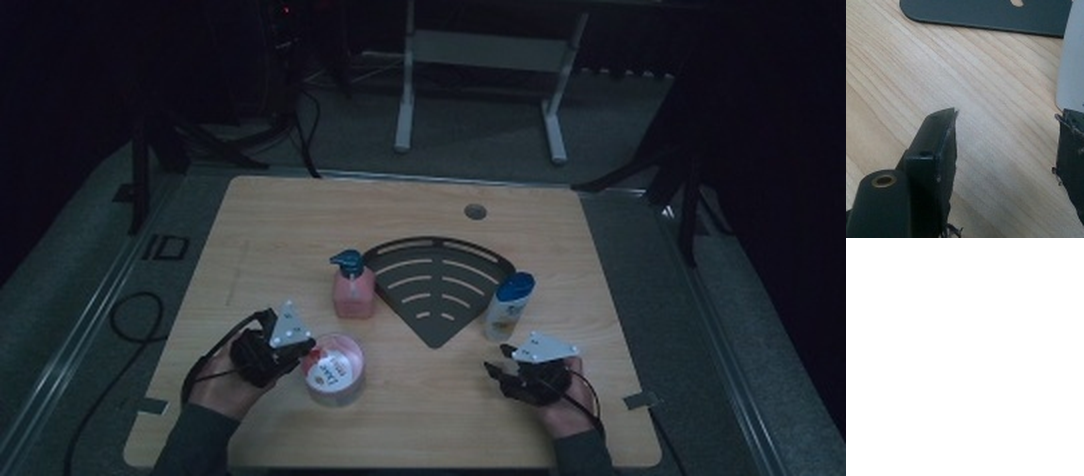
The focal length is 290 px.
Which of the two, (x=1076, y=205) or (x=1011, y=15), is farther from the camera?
(x=1011, y=15)

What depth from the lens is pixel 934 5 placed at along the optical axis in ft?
0.57

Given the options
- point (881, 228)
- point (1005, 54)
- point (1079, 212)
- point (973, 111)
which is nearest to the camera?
point (881, 228)

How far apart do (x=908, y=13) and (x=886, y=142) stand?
3.21 inches

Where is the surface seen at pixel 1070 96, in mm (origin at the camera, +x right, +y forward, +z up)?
(47, 126, 10)

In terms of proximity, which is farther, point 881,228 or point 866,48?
point 866,48

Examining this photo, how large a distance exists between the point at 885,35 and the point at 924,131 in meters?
0.10

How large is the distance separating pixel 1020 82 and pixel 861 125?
0.08m

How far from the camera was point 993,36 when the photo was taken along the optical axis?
16.4 cm

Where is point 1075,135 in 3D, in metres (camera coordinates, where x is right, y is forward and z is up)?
(0.032, 0.084, -0.005)

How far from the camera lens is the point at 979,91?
14.3cm

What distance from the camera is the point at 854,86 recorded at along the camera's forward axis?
141 mm

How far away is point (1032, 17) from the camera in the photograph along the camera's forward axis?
172 mm

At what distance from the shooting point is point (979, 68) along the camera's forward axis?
0.496ft

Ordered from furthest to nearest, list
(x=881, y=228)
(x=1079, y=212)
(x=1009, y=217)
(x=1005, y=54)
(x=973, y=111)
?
(x=1005, y=54) → (x=973, y=111) → (x=1009, y=217) → (x=1079, y=212) → (x=881, y=228)

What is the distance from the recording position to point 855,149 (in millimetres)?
124

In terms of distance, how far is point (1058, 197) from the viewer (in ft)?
0.38

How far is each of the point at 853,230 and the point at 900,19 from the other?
139 millimetres

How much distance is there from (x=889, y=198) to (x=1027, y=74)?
108 mm

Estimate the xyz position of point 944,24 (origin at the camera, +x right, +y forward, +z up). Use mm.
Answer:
(-12, 167, 54)

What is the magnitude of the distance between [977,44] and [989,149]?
64 millimetres

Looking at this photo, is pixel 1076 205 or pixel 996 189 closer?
pixel 1076 205

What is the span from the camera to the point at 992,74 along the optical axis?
0.15 meters
